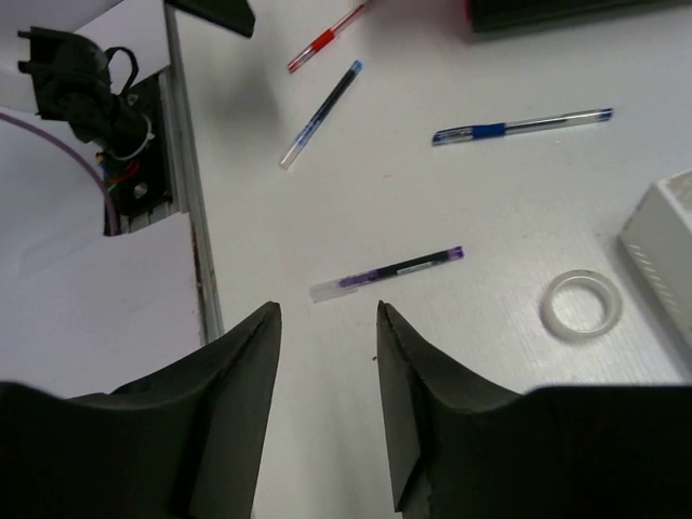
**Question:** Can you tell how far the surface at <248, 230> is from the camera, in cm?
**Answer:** roughly 45.1 cm

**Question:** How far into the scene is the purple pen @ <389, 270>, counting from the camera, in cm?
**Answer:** roughly 37.8 cm

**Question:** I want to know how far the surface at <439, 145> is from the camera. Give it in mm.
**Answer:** roughly 403 mm

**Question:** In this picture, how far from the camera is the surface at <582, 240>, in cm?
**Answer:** roughly 33.4 cm

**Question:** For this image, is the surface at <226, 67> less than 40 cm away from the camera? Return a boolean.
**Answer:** false

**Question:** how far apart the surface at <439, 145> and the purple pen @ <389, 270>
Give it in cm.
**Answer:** roughly 13.1 cm

